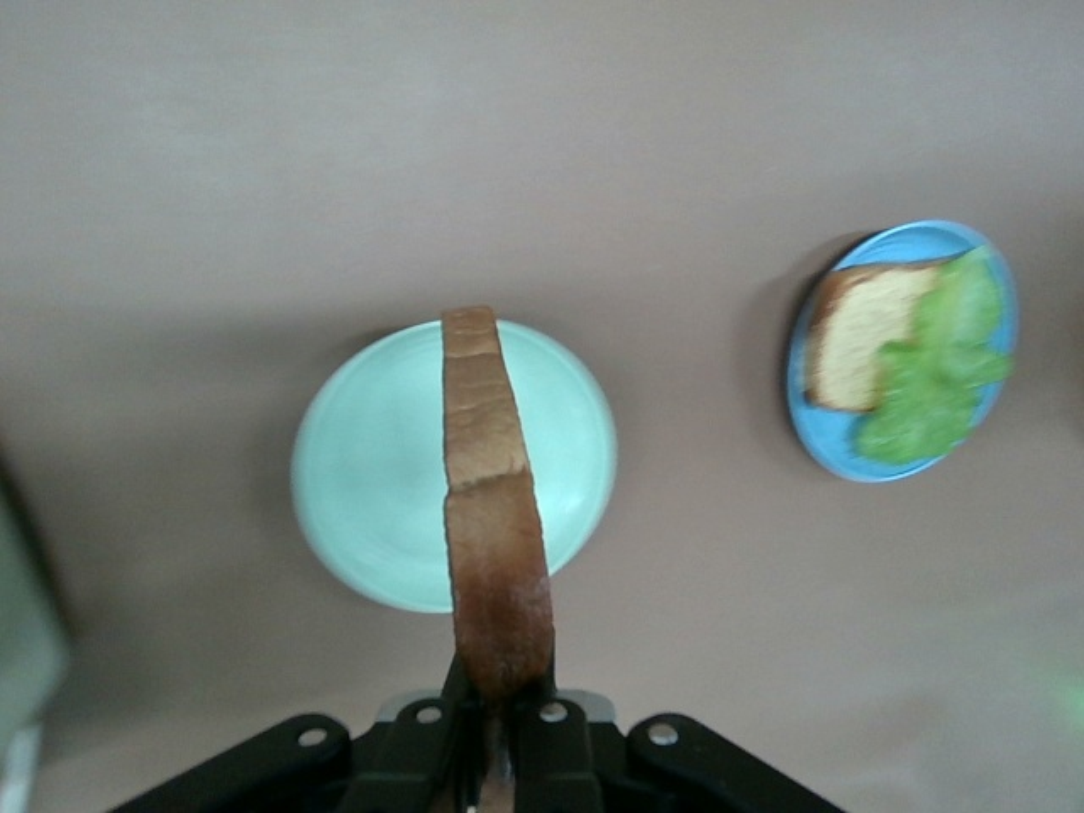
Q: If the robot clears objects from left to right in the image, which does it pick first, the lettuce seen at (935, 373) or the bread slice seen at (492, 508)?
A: the bread slice
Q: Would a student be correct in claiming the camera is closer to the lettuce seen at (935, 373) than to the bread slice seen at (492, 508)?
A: no
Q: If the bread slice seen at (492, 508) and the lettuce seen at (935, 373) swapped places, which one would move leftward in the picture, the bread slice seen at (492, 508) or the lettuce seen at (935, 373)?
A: the lettuce
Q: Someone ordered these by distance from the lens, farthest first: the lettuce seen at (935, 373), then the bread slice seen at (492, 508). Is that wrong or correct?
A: correct
